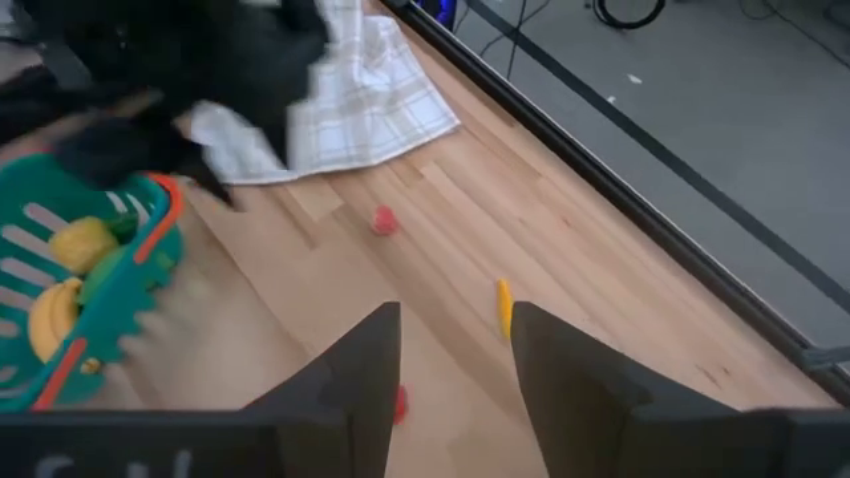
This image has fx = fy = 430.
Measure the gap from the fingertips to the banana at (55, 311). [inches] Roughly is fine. 18
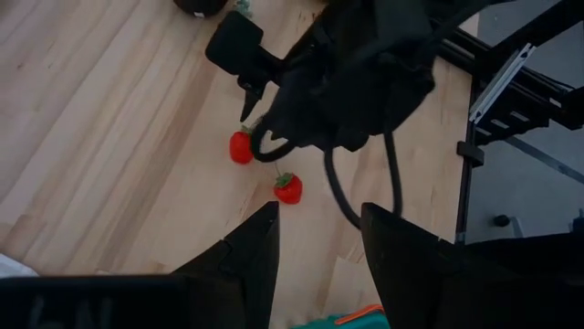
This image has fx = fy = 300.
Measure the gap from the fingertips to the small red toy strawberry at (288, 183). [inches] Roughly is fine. 11
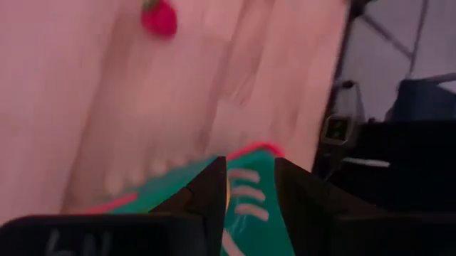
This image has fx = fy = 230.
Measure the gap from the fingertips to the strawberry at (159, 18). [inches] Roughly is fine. 8
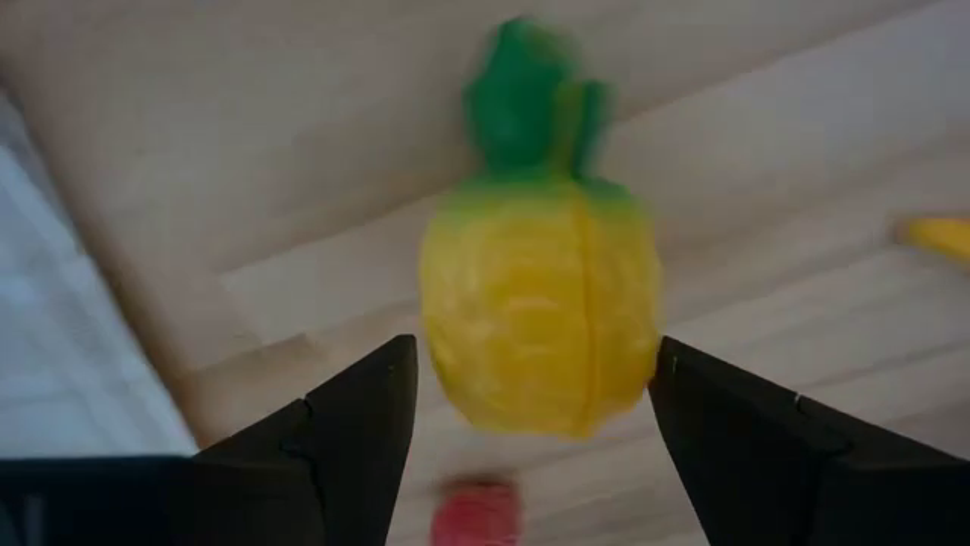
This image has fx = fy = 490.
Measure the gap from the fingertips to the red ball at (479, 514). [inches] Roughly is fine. 3
